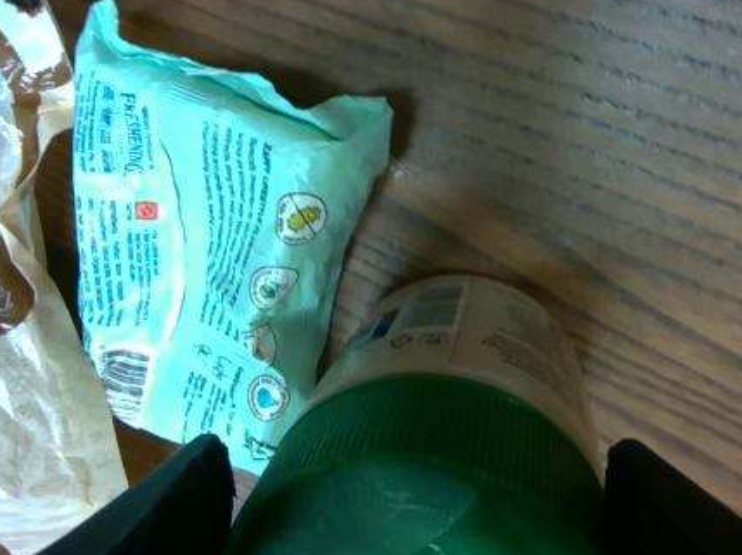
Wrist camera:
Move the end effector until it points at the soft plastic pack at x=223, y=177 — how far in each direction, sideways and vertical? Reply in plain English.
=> You'd go 1.8 inches left and 1.4 inches up.
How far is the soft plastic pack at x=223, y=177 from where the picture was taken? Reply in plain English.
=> Maybe 4.9 inches.
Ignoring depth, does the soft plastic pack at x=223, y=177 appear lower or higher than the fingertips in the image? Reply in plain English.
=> In the image, the soft plastic pack at x=223, y=177 appears higher than the fingertips.
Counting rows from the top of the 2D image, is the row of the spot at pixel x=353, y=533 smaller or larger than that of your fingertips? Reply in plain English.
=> The row number is larger for the spot at pixel x=353, y=533.
